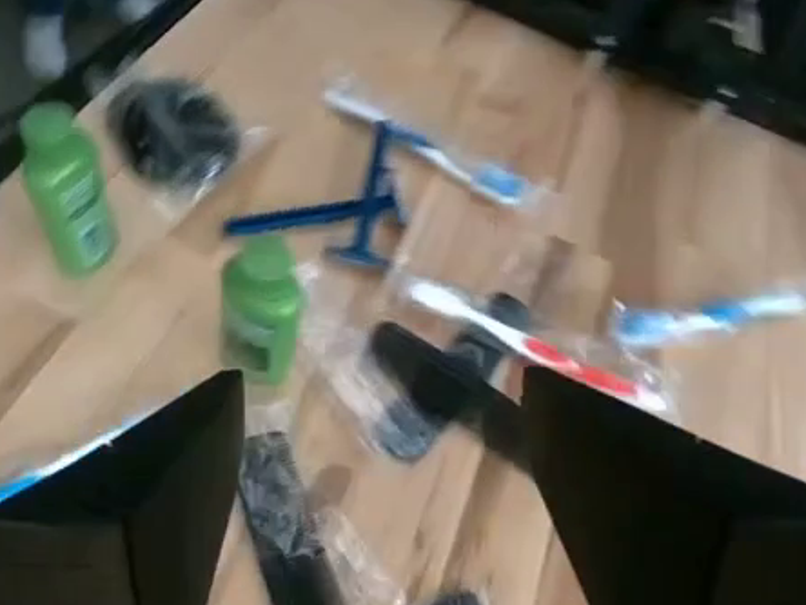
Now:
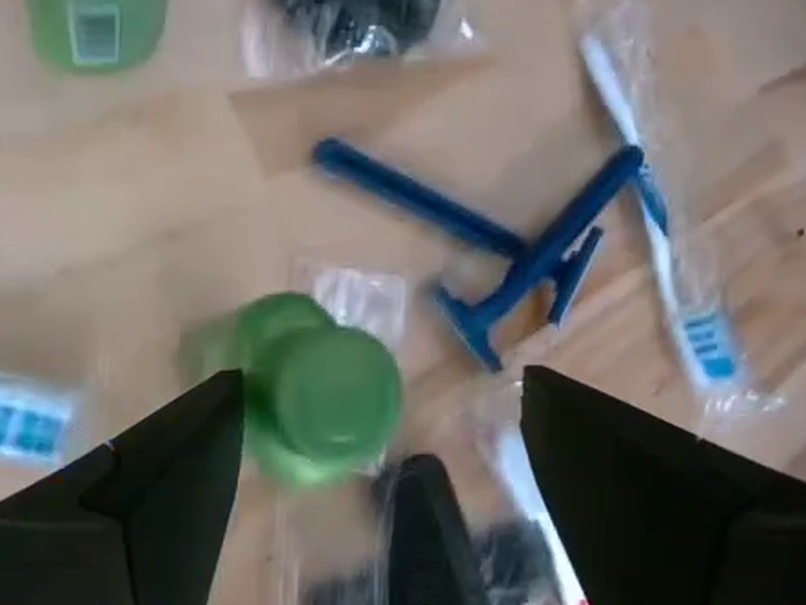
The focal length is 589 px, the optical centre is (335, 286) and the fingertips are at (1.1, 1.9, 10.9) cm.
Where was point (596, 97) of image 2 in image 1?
[346, 114]
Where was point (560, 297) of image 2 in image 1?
[397, 212]
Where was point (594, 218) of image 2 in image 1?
[385, 166]
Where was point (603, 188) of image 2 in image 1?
[377, 149]
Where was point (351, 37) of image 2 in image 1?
[203, 171]
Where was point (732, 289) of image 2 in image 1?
[499, 149]
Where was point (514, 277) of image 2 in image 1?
[366, 218]
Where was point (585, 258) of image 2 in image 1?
[396, 186]
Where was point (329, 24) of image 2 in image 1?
[190, 173]
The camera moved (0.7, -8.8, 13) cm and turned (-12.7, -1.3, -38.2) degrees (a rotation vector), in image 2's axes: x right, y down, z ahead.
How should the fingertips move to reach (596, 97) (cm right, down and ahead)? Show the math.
In image 1: (346, 114)
Lens distortion: small
With the camera's turn undone = (346, 114) rotated by (12.7, 1.3, 38.2) degrees = (518, 24)
Disparity in x = 518 - 596 = -78 px
Pixels from centre = 518 - 335 = 183 px
Depth = (focal length · move right - pixels from centre · move ahead) / disparity = (589 · 0.7 - 183 · 13) / (-78) = (412.3 - 2379) / (-78) = -1966.7 / (-78) = 25.2 cm
Right of the camera = (x - centre x) · depth / focal length = (596 - 335) · 25.2 / 589 = 11.2 cm
Down from the camera = (y - centre y) · depth / focal length = (97 - 286) · 25.2 / 589 = -8.1 cm
From the fingertips = (right, down, depth) - fingertips = (11.2, -8.1, 25.2) - (1.1, 1.9, 10.9) = (10.1, -10.0, 14.3) cm
If I closed now, would that point be between the fingertips? no
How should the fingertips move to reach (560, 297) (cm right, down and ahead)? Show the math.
In image 1: (397, 212)
Lens distortion: small
With the camera's turn undone = (397, 212) rotated by (12.7, 1.3, 38.2) degrees = (490, 146)
Disparity in y = 146 - 297 = -151 px
Pixels from centre = 146 - 286 = -140 px
Depth = (focal length · move down - pixels from centre · move ahead) / disparity = (589 · (-8.8) - (-140) · 13) / (-151) = (-5183.2 - (-1820)) / (-151) = -3363.2 / (-151) = 22.3 cm
Right of the camera = (x - centre x) · depth / focal length = (560 - 335) · 22.3 / 589 = 8.5 cm
Down from the camera = (y - centre y) · depth / focal length = (297 - 286) · 22.3 / 589 = 0.4 cm
From the fingertips = (right, down, depth) - fingertips = (8.5, 0.4, 22.3) - (1.1, 1.9, 10.9) = (7.4, -1.5, 11.4) cm
If I closed now, would that point be between the fingertips? no
